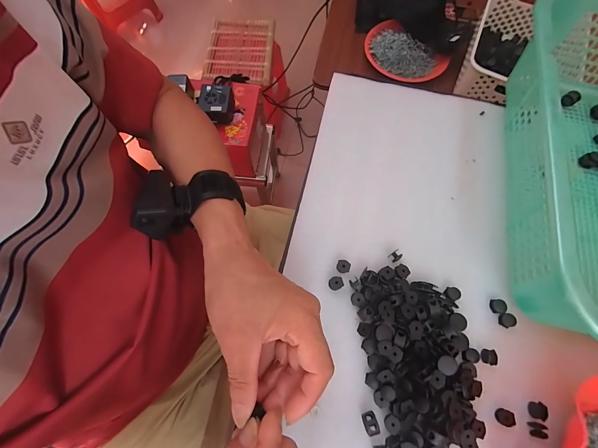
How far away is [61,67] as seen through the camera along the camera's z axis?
21.3 cm

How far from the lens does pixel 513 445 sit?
0.823 ft

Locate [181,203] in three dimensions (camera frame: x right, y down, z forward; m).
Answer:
(-0.106, -0.019, 0.262)

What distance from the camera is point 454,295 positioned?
290 millimetres

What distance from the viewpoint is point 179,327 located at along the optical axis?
341 millimetres

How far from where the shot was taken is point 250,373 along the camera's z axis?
0.675ft

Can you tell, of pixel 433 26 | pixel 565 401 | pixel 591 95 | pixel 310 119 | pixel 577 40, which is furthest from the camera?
pixel 310 119

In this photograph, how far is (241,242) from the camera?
0.799 feet

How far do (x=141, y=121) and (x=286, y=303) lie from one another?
0.250 m

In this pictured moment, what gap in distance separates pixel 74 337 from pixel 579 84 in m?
0.647

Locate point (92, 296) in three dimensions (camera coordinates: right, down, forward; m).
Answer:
(-0.183, 0.064, 0.258)

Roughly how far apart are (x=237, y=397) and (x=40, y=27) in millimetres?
291

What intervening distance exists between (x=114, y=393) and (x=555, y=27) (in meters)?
0.622

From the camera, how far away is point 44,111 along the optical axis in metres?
0.213

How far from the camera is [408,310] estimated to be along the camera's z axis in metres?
0.272

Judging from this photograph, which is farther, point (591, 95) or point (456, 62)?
point (456, 62)

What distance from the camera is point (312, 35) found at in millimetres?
1466

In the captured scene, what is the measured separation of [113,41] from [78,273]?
0.700ft

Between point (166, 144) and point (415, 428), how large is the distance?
0.348 metres

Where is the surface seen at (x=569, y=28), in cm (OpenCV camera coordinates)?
(31.9, -23.0, 34.3)

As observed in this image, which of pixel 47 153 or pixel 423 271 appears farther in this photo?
pixel 423 271

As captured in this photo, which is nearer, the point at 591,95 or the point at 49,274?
the point at 49,274

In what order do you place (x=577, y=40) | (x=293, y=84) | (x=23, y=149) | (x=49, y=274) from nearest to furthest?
1. (x=23, y=149)
2. (x=49, y=274)
3. (x=577, y=40)
4. (x=293, y=84)
